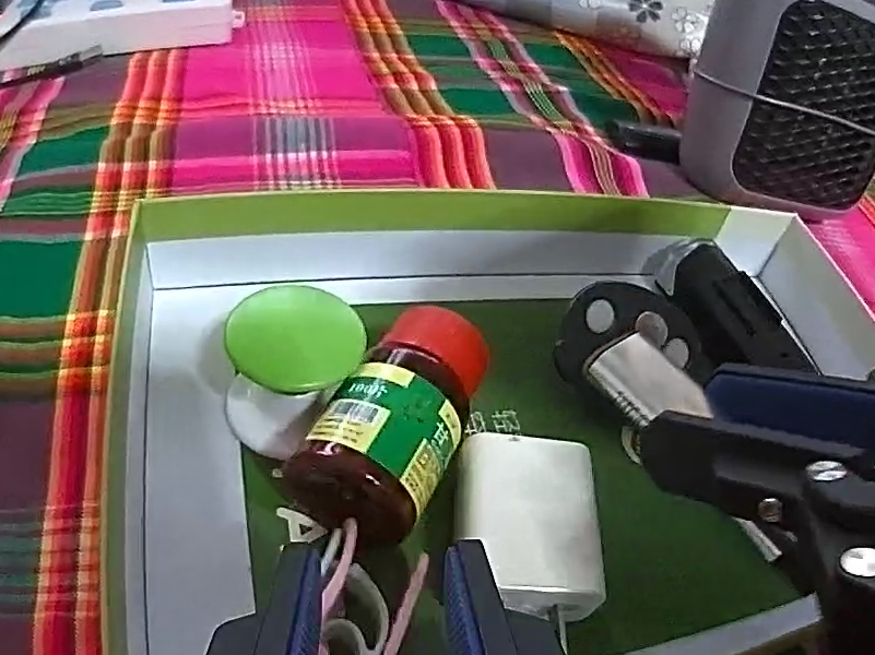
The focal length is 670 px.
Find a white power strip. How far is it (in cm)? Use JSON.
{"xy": [174, 8], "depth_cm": 30.5}
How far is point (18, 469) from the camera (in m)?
0.158
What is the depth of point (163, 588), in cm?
14.2
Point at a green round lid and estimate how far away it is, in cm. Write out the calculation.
Position in the image: (296, 338)
Edge pixels: (224, 338), (366, 338)
Size in pixels = 366 - 224 = 142 px
Real size ≈ 3.3 cm
Depth = focal length * real size / size in pixels = 670 * 3.3 / 142 = 15.6 cm
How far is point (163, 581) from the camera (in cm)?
14.4
